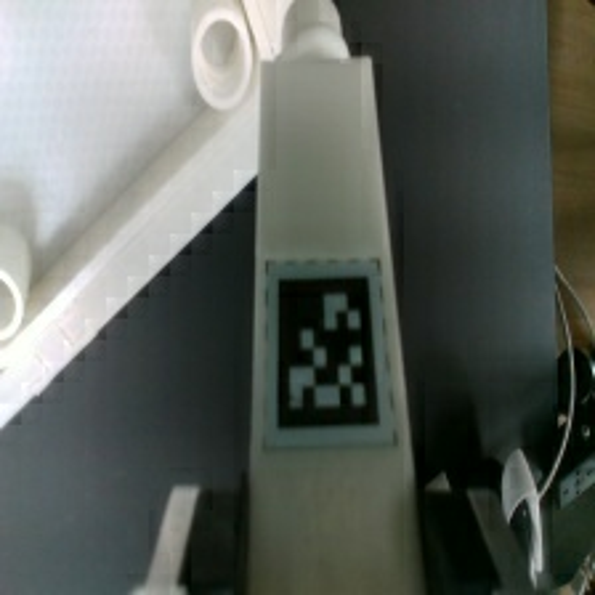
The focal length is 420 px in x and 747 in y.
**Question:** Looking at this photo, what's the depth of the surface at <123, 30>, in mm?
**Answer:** 242mm

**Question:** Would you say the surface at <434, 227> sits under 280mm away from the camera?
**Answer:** no

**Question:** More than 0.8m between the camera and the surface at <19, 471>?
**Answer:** no

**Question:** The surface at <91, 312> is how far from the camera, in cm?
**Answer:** 27.3cm

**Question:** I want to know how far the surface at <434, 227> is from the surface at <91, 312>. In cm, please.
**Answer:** 26.8cm

